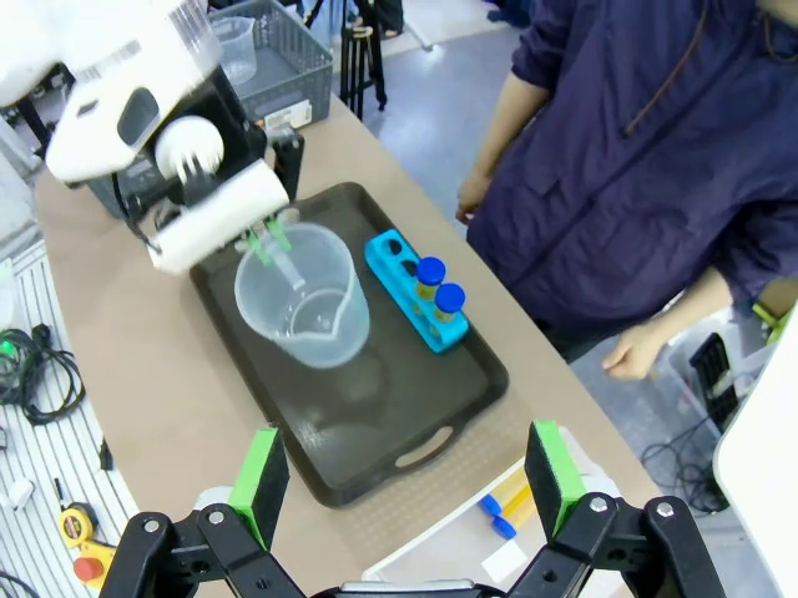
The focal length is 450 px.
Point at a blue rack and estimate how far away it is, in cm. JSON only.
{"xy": [392, 261], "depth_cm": 58.3}
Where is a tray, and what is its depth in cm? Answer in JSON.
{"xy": [364, 422], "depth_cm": 55.3}
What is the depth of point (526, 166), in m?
0.626
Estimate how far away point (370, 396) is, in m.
0.566
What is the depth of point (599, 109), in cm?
49.1
